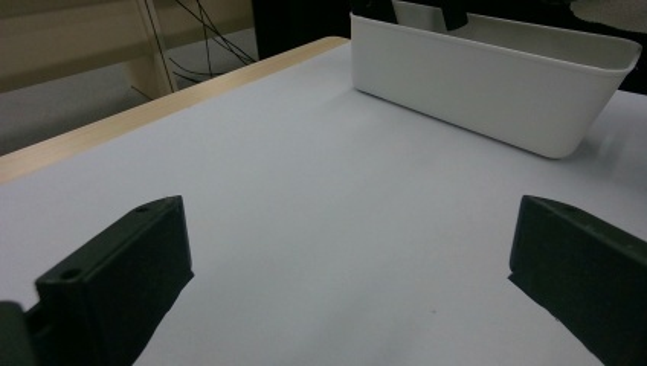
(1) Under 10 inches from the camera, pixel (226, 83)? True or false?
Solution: false
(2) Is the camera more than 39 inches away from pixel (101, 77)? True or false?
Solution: true
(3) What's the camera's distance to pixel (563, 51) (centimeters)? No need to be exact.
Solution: 35 centimeters
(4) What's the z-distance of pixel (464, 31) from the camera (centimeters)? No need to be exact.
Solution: 41 centimeters
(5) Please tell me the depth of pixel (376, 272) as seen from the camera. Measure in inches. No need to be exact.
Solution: 9 inches
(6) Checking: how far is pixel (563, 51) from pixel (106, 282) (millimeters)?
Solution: 439 millimeters
